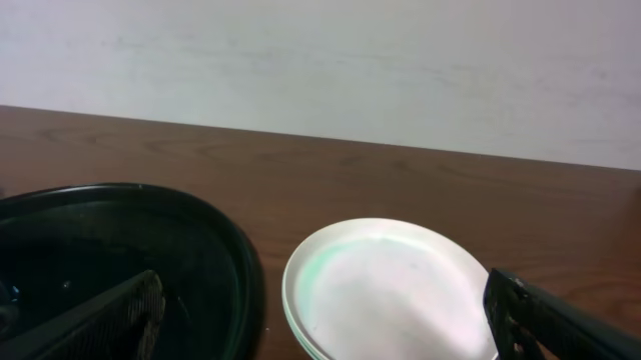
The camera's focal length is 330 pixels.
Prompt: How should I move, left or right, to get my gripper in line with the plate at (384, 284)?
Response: right

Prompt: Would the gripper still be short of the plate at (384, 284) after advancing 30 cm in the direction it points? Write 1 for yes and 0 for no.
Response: 0

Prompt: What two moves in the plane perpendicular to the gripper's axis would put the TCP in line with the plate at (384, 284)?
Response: right by 6.2 cm, down by 14.9 cm

